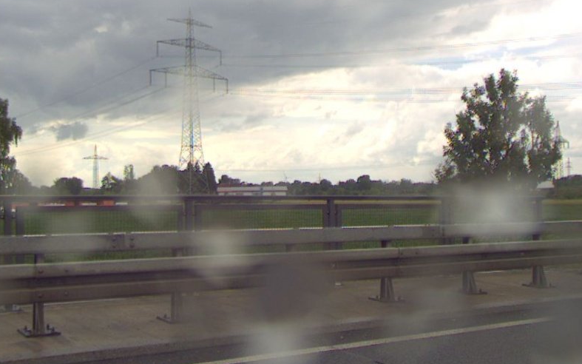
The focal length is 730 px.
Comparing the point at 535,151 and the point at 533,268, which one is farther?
the point at 535,151

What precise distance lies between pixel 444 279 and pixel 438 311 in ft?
7.11

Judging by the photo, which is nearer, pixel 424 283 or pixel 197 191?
pixel 197 191

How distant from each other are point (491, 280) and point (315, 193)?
8.69ft

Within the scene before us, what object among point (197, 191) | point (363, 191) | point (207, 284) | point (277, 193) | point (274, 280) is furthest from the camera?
point (363, 191)

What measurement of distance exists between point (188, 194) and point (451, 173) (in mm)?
35994

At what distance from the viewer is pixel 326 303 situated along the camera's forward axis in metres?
7.82

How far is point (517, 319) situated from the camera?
7.73 meters

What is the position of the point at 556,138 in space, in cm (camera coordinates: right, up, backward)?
(1411, 224, -4053)

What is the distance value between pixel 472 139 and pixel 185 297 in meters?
33.4

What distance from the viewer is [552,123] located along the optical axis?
4020 cm

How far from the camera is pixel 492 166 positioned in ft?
126

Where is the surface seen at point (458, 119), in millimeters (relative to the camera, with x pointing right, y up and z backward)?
(8959, 3234, -40297)

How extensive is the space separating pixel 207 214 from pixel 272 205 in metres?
0.87

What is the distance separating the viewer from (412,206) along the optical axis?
10224mm

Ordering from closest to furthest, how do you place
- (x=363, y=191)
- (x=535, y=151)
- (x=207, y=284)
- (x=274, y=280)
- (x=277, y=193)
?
(x=207, y=284)
(x=274, y=280)
(x=277, y=193)
(x=363, y=191)
(x=535, y=151)

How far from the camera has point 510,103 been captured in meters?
39.5

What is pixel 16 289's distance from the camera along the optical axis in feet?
18.9

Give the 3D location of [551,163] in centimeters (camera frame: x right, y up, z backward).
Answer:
(1327, 91, -3894)

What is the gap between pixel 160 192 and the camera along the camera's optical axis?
790cm

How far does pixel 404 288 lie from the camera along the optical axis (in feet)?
29.1

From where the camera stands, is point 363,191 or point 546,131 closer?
point 363,191

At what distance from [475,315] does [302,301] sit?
1.86 metres
